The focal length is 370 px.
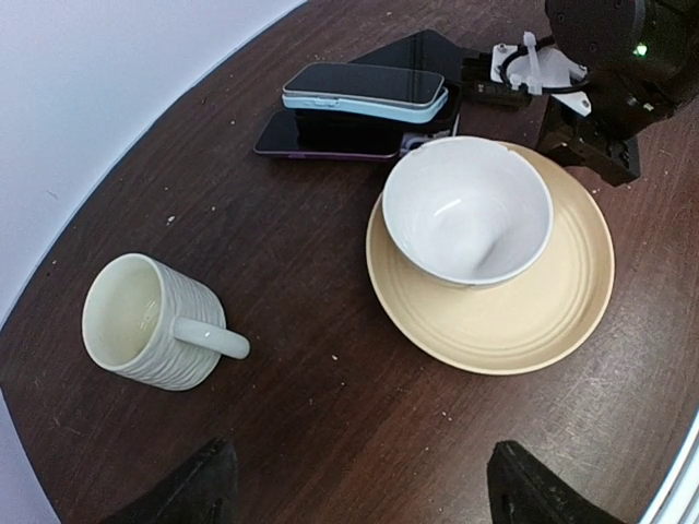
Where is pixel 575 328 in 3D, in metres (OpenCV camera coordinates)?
(0.160, 0.041, 0.238)

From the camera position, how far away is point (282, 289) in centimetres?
30.9

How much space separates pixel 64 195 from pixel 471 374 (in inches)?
21.90

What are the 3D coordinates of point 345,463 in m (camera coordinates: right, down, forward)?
(-0.010, 0.142, 0.249)

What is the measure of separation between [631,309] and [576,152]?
0.14 m

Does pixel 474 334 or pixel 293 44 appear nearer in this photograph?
pixel 474 334

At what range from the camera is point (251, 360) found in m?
0.29

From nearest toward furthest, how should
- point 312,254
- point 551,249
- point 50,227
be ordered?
point 551,249 < point 312,254 < point 50,227

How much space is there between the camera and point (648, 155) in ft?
0.98

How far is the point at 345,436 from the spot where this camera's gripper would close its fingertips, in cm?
17.8

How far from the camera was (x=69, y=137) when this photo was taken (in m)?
0.36

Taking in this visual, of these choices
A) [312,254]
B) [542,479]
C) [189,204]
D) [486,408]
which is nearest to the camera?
[542,479]

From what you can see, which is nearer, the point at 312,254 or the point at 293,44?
the point at 312,254

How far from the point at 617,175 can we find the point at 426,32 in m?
0.32

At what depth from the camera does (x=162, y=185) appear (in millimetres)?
384

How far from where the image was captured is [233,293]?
12.41 inches

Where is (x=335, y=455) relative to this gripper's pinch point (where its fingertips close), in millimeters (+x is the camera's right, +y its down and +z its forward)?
(-18, 84, 159)

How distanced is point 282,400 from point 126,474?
186 mm

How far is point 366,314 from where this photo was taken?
0.29 metres

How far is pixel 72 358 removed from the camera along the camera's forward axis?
32.1 centimetres

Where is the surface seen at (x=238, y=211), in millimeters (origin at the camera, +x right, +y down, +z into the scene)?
(-119, -61, 348)

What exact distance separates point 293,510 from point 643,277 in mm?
351

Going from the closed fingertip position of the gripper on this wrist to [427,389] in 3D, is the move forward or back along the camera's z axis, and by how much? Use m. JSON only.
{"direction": "forward", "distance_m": 0.167}

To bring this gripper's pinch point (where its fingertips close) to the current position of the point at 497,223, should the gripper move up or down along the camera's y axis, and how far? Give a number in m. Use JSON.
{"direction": "up", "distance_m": 0.090}

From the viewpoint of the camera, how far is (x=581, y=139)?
204 millimetres

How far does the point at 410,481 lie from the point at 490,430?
0.07 meters

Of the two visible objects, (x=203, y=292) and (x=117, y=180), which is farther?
(x=117, y=180)
